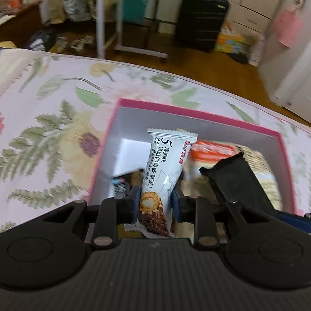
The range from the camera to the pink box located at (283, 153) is 25.4cm.
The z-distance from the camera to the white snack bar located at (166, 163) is 15.0cm.
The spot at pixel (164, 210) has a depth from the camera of 14.0cm.
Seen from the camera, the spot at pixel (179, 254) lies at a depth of 5.6cm.
